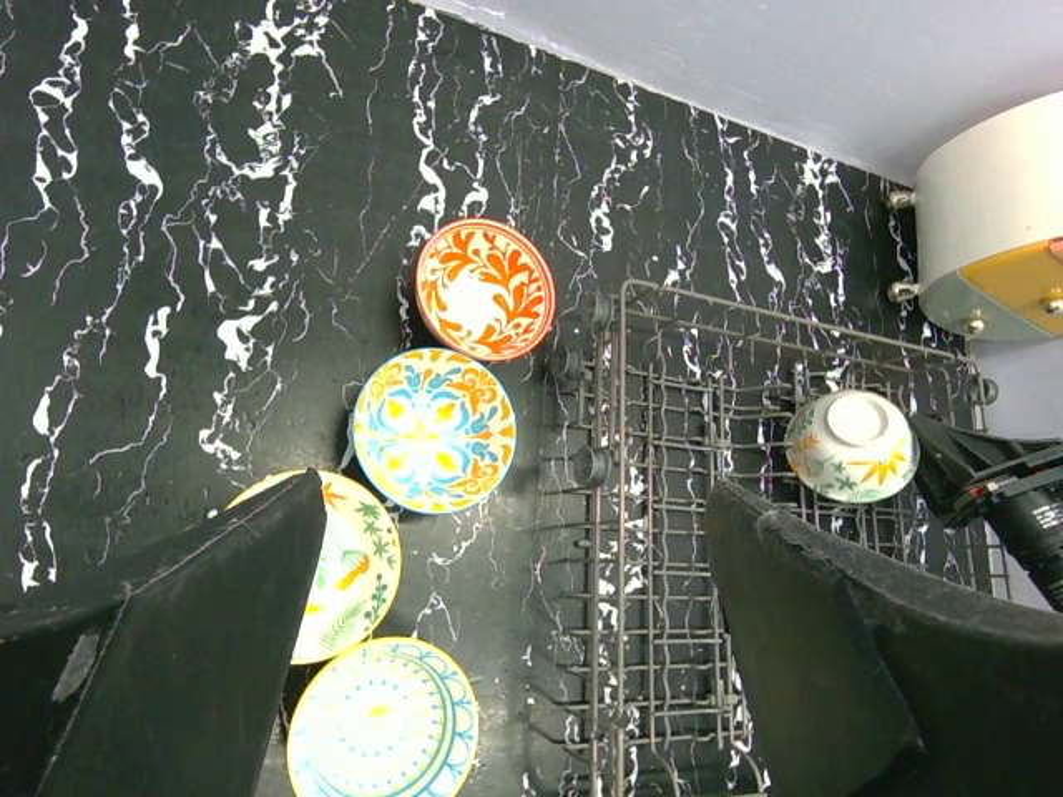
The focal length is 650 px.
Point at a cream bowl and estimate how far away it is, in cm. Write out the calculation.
Pixel: (851, 440)
Endpoints: (797, 476), (906, 422)
Span in pixels = √((906 − 797)² + (476 − 422)²) = 122 px
True span ≈ 10.8 cm
Distance = focal length × true span / span in pixels = 650 × 10.8 / 122 = 57.5 cm
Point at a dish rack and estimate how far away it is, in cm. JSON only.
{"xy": [685, 382], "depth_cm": 63.4}
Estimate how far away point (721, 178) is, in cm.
70.8
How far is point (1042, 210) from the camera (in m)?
0.625
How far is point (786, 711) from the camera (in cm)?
10.0
